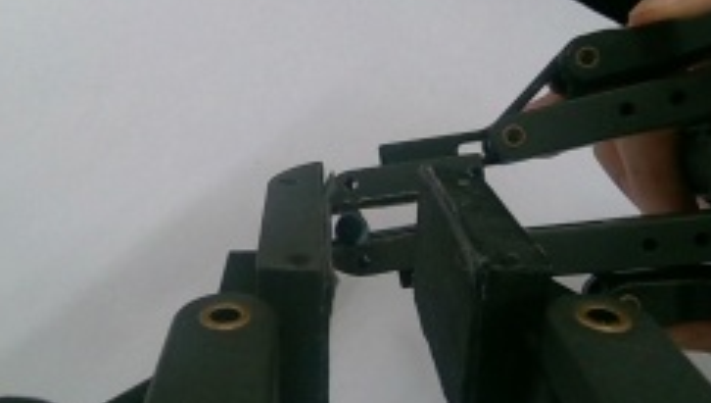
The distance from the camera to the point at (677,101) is 13.8 cm.
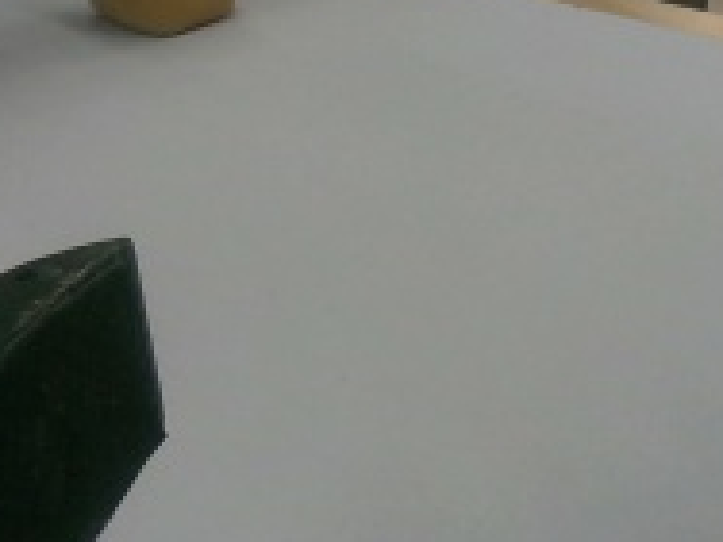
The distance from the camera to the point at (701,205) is 29.3 cm.
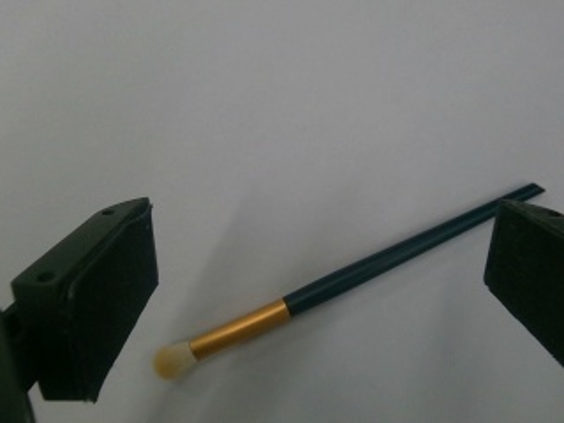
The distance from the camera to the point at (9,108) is 14.8 cm.
